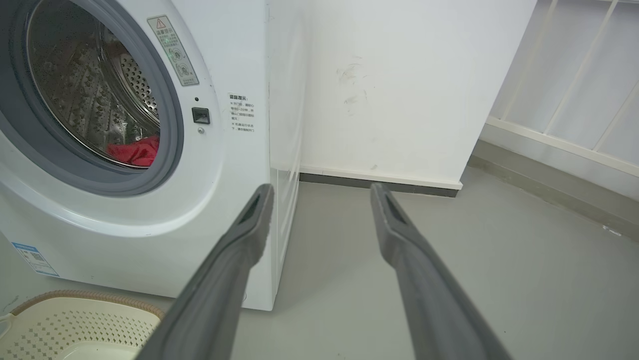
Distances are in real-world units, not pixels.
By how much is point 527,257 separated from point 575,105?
95.4cm

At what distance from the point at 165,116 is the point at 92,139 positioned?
0.404 meters

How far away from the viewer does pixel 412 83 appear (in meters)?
0.847

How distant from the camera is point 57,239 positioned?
490 mm

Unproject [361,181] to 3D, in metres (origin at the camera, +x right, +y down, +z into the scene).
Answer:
(0.190, 0.020, 1.052)

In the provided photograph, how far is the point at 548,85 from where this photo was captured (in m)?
1.167

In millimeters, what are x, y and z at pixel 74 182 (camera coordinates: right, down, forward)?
(-437, 11, 427)

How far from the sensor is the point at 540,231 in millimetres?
924

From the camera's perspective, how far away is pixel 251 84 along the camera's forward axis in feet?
0.968

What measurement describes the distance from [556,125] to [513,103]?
26.4cm

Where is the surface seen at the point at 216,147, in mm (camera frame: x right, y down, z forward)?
(-148, -44, 363)

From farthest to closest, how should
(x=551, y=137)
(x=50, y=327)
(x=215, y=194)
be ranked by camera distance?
(x=551, y=137)
(x=50, y=327)
(x=215, y=194)

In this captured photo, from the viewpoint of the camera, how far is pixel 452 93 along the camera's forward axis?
0.858 m

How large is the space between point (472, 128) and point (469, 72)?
0.211 m

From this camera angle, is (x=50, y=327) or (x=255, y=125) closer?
(x=255, y=125)

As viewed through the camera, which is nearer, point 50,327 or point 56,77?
point 50,327

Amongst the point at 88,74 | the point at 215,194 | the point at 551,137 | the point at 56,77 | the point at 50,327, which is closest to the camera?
the point at 215,194

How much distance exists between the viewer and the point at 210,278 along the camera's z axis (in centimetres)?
6.9

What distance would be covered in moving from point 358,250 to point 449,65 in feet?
2.233

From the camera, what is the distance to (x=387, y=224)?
3.49 inches

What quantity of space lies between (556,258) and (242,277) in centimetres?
115.1

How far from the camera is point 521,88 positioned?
1207 millimetres

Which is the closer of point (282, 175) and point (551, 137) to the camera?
point (282, 175)
